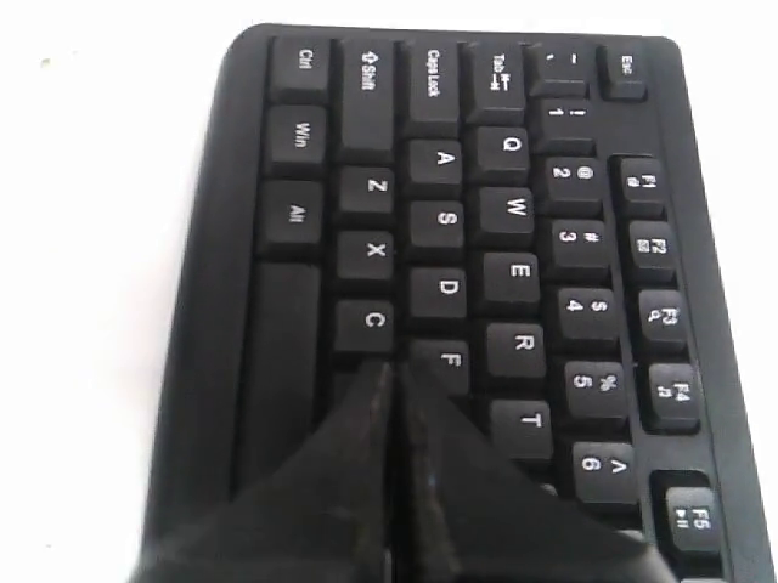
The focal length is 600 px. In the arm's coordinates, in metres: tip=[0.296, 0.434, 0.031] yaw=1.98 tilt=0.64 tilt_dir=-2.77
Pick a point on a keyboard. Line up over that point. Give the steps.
Keyboard: pixel (471, 203)
Spot straight below the gripper: (389, 437)
Gap right in the picture ≈ 0.022 m
Gap up in the picture ≈ 0.063 m
Picture right, in the arm's axes = (cos(yaw), sin(yaw)) = (cos(1.98), sin(1.98)) = (-0.398, 0.917)
Picture up, in the arm's axes = (-sin(yaw), cos(yaw)) = (-0.917, -0.398)
Move = gap right · picture right + gap up · picture up = 0.022 · (-0.398, 0.917) + 0.063 · (-0.917, -0.398) = (-0.067, -0.005) m
New position = tip + move = (0.296, 0.434) + (-0.067, -0.005) = (0.229, 0.429) m
Length of the move = √((-0.067)² + (-0.005)²) = 0.067 m
Already lined up (within 0.02 m)? 0.067 ≥ 0.02, so no
